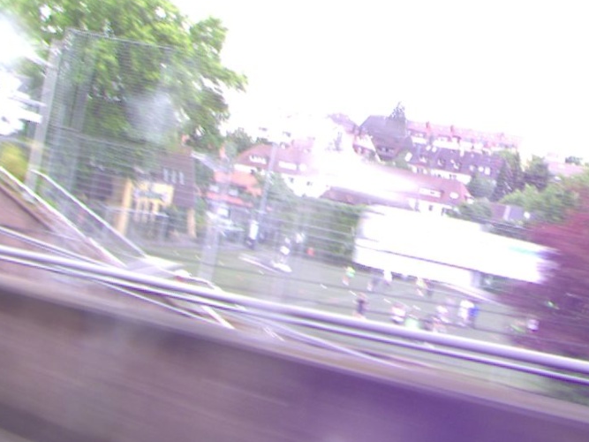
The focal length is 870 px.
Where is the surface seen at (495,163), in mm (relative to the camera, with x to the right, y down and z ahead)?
(5588, -1506, 23517)

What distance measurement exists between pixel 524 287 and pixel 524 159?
3.89m

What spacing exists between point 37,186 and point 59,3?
3426 centimetres

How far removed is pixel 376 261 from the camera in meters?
24.8

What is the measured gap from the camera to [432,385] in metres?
23.6

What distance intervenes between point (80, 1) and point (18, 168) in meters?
30.9

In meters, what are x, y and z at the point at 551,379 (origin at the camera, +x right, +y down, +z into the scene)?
(6.40, 3.82, 20.90)

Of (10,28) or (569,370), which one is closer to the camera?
(569,370)

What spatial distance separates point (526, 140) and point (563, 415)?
23.8 feet

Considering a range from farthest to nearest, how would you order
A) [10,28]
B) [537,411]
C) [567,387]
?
[10,28], [537,411], [567,387]

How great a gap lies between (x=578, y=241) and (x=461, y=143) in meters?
4.90

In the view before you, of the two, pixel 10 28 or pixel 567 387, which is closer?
pixel 567 387

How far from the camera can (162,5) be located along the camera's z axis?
195ft

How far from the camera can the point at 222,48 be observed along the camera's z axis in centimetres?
6572

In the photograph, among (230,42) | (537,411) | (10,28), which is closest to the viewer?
(537,411)

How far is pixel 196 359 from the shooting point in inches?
915

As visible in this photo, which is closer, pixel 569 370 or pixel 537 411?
pixel 569 370

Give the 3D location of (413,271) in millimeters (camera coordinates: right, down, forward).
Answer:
(3390, 1377, 24315)

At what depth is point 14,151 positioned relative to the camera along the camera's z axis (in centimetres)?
2873

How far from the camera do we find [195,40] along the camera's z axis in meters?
66.9

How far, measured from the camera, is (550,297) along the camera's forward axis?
20.6 metres

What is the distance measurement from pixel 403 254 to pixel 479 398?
4.36 m

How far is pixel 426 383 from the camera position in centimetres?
2365
